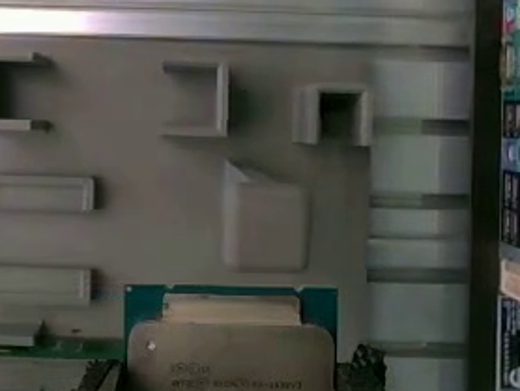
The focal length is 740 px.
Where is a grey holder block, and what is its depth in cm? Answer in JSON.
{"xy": [264, 210], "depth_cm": 25.0}
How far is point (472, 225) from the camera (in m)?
0.379
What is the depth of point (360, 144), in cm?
35.5
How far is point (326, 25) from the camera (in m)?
0.397
